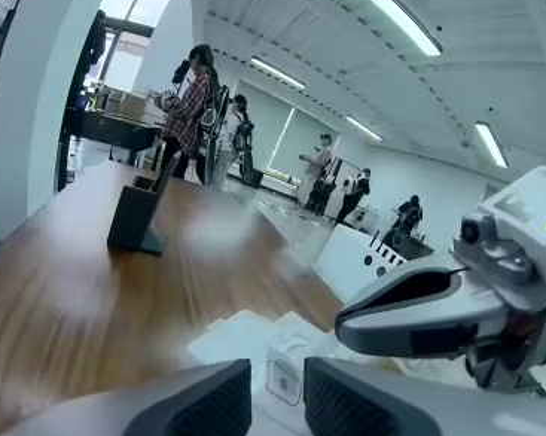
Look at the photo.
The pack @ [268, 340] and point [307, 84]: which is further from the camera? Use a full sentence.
Checking the pack @ [268, 340] against point [307, 84], the farther from the camera turns out to be point [307, 84].
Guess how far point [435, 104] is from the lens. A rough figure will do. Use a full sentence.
As far as I can tell, point [435, 104] is 282 centimetres from the camera.
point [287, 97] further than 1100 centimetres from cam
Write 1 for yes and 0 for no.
0
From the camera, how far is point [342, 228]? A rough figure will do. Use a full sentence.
Seen from the camera, point [342, 228] lies at a depth of 254 centimetres.
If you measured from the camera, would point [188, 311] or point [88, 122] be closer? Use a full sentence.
Of point [188, 311] and point [88, 122], the lower depth value goes to point [188, 311].
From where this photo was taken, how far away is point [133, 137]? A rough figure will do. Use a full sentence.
The depth at point [133, 137] is 114 centimetres.
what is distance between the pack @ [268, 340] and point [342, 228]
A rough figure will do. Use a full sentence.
The vector from the pack @ [268, 340] to point [342, 228] has a length of 247 centimetres.
